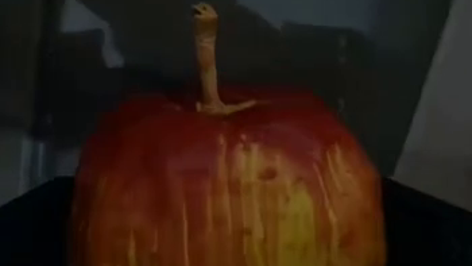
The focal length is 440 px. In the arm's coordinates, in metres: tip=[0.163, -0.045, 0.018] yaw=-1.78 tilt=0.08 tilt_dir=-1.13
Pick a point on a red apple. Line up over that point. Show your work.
Red apple: pixel (227, 228)
Spot straight below the gripper: (226, 197)
Error right in the image ≈ -0.005 m
Error up in the image ≈ 0.009 m, ignoring height (the point only appears below the landing spot because of the viewpoint)
Image right, in the arm's axes = (cos(yaw), sin(yaw)) = (cos(-1.78), sin(-1.78)) = (-0.208, -0.978)
Image up, in the arm's axes = (-sin(yaw), cos(yaw)) = (0.978, -0.208)
Move = error right × image right + error up × image up = -0.005 × (-0.208, -0.978) + 0.009 × (0.978, -0.208) = (0.010, 0.003) m
Goal = tip + move = (0.163, -0.045) + (0.010, 0.003) = (0.173, -0.042) m
Length of the move = √(0.010² + 0.003²) = 0.010 m
Already lined up (within 0.02 m)? 0.010 < 0.02, so yes
